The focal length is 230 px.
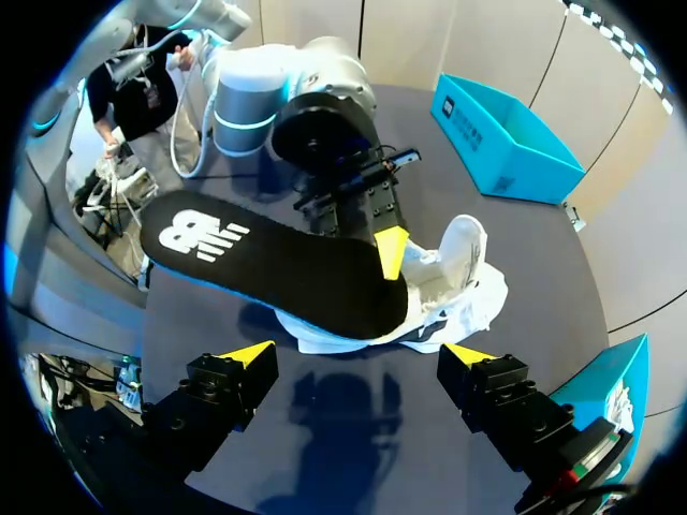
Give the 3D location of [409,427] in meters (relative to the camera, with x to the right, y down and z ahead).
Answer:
(0.063, 0.204, 0.223)

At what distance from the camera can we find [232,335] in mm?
260

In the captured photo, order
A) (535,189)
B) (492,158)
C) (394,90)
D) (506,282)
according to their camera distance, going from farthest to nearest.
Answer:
(394,90), (535,189), (492,158), (506,282)

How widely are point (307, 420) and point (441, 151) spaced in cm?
56.6

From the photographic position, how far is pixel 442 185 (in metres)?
0.40

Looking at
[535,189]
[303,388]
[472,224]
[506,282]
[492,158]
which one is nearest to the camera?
[472,224]

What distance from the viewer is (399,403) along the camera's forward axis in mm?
237

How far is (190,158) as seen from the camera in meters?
0.41

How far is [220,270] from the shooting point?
0.09m

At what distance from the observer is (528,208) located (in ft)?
1.32

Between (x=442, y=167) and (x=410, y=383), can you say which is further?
(x=442, y=167)

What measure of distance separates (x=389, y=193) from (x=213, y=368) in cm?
16.7

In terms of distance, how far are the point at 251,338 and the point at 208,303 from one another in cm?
9.0

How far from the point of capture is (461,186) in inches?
15.97

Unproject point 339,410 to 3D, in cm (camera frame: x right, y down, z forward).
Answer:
(-2.3, 17.7, 23.1)

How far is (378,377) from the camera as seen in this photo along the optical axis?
0.25m

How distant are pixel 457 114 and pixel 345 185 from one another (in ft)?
1.45

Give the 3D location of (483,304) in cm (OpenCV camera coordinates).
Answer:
(13.8, 4.5, 22.0)

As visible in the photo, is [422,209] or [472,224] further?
[422,209]

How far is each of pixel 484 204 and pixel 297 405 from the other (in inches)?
18.28

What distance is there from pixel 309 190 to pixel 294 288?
12.7cm

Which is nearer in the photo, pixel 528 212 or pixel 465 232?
pixel 465 232

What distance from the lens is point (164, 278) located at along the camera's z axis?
0.931 feet
